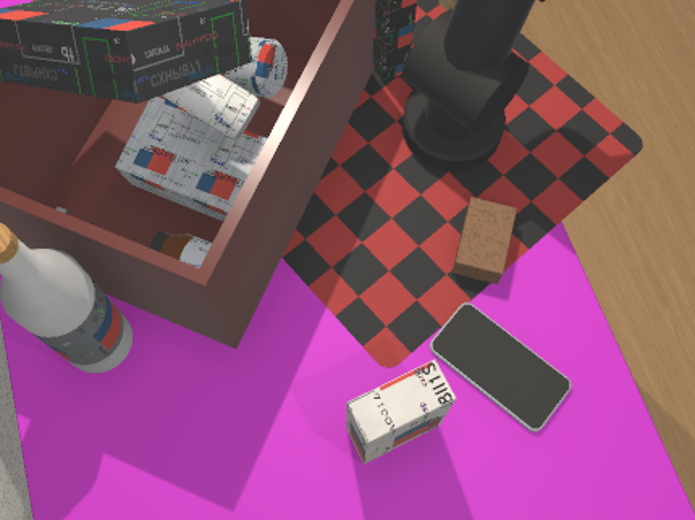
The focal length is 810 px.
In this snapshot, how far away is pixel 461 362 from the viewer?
0.905 metres

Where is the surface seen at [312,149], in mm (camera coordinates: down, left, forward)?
(-123, 39, 899)

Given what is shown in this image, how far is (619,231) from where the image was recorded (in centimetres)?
189.0

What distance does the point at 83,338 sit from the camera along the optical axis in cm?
79.9

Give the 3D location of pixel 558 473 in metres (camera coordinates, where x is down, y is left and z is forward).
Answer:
(0.228, -0.225, 0.871)

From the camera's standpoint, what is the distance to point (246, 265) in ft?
2.689

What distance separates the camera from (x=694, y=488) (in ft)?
5.532

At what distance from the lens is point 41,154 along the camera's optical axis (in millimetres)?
923

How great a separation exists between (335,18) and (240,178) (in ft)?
0.698

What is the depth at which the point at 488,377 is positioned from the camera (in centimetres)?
89.9

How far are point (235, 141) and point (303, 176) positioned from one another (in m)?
0.092

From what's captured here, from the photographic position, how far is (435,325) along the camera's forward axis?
929mm

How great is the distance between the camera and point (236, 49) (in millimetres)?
760

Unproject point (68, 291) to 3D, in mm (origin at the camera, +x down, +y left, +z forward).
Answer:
(28, 250, 732)
